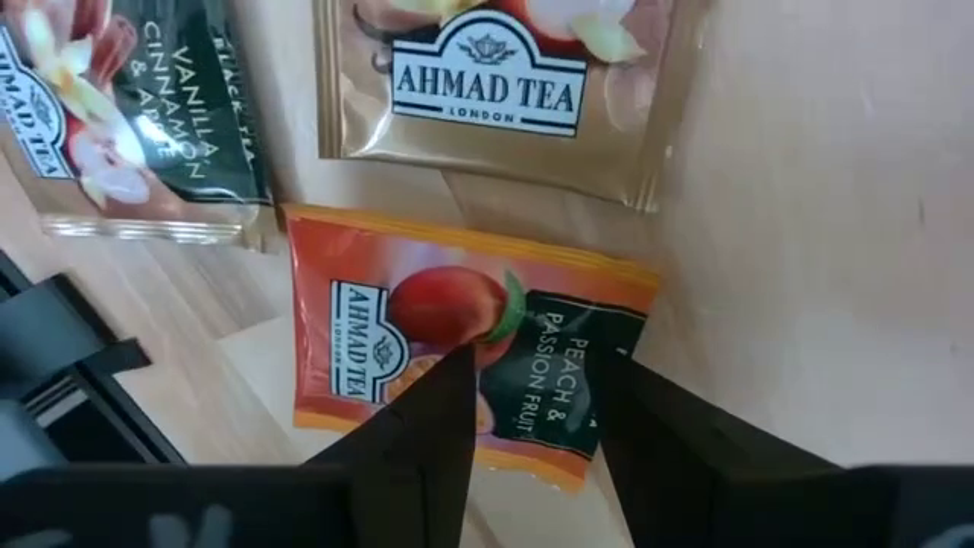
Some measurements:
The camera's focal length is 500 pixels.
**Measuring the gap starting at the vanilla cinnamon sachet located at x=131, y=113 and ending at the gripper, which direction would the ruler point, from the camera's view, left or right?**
Right

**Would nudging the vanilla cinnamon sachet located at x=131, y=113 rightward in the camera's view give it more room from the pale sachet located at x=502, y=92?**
No

